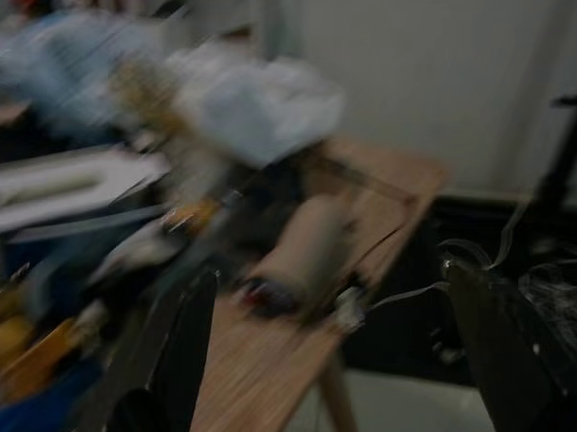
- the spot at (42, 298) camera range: 8.6 in
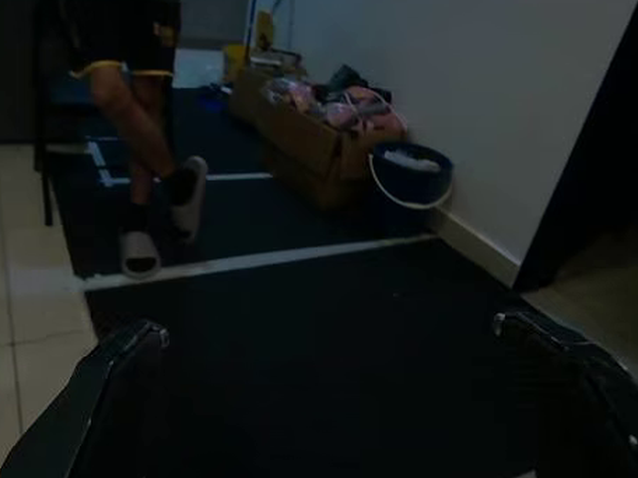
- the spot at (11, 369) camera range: 42.9 in
